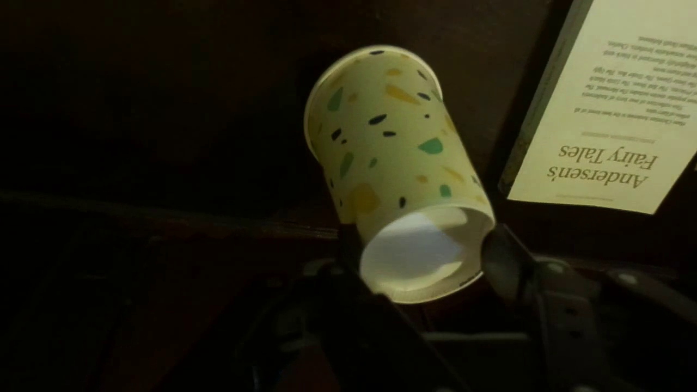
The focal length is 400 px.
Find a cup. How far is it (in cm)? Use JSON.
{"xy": [381, 134], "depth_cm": 17.3}
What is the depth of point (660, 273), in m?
0.41
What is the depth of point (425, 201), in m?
0.15
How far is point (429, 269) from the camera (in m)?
0.18
